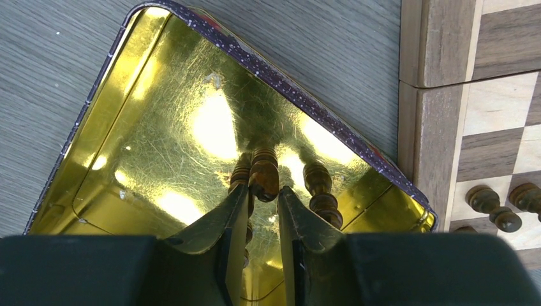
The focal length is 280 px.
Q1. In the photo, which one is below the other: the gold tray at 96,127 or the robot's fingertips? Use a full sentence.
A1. In the photo, the robot's fingertips are below the gold tray at 96,127.

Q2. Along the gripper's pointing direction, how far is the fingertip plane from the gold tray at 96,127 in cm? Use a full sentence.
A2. Looking down the gripper's axis, the fingertips are behind the gold tray at 96,127 by 3.2 centimeters.

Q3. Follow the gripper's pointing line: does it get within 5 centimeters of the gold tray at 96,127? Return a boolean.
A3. False

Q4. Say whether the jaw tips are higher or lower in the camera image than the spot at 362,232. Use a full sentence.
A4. In the camera image, the jaw tips appear higher than the spot at 362,232.

